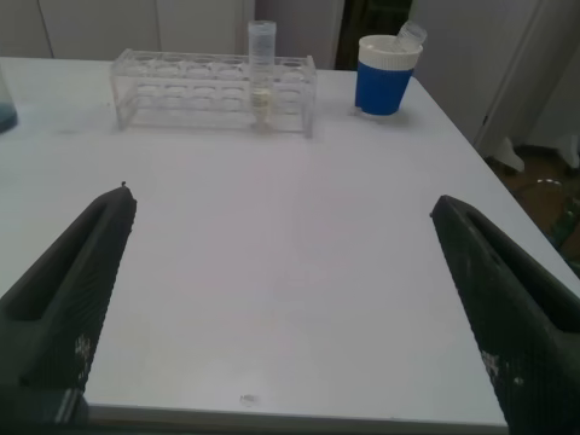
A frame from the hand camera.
[INFO] point (514, 361)-point (457, 123) closer to camera: point (514, 361)
[INFO] point (134, 276) distance from lens (inches): 11.5
[INFO] 3D distance between point (134, 276) and point (457, 123) (inches): 64.9
[INFO] camera-to-point (508, 283) distance (inches): 3.5
